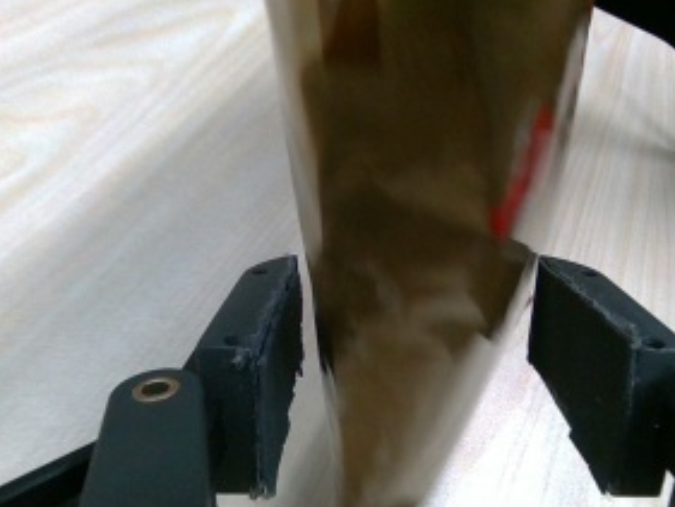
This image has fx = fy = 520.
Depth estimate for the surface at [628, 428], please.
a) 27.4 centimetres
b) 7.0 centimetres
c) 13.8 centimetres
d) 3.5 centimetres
b) 7.0 centimetres
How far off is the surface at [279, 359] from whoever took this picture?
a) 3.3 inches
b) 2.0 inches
a) 3.3 inches
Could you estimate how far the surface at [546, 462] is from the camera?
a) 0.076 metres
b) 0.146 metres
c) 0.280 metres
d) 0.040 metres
b) 0.146 metres
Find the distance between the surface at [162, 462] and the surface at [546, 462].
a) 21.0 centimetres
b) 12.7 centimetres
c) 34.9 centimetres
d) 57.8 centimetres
b) 12.7 centimetres
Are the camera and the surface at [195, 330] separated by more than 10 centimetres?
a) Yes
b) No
a) Yes
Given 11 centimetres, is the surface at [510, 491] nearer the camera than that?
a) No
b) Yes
a) No
